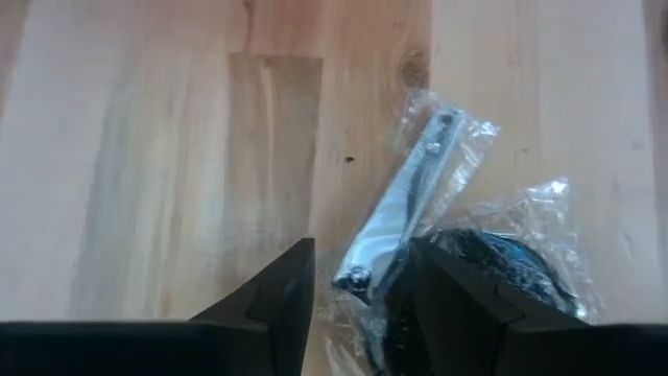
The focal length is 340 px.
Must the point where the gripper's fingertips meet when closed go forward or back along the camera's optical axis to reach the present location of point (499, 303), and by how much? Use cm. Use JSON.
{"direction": "back", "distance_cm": 4.5}

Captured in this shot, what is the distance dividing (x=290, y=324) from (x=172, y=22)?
0.451 feet

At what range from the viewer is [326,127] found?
13.3 centimetres

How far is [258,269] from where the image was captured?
0.125m

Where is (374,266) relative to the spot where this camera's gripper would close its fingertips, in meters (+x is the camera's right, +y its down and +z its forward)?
(0.002, 0.006, 0.001)

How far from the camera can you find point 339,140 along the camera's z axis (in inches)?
5.20

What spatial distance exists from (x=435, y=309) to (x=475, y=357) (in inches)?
0.71

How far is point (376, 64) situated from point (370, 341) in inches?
4.11

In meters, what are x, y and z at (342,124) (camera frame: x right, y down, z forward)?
(0.003, -0.026, 0.133)

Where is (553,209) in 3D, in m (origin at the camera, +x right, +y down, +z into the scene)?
(0.081, 0.007, 0.125)

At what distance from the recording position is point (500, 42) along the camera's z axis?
137mm

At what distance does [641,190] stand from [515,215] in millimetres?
49

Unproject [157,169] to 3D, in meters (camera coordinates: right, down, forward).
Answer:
(-0.070, -0.008, 0.132)

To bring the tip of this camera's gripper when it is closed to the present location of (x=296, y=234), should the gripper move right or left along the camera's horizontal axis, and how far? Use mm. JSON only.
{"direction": "left", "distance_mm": 25}

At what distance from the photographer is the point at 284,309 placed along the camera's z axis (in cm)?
6.4

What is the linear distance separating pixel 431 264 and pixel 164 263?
97mm

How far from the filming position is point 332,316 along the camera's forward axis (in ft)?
0.397

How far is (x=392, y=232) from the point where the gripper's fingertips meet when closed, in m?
0.012

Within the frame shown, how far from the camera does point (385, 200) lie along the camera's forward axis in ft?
0.388

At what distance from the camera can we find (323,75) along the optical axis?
5.38 inches

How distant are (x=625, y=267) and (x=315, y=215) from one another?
0.375 feet

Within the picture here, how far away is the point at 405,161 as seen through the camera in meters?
0.126

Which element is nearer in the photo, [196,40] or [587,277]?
[587,277]
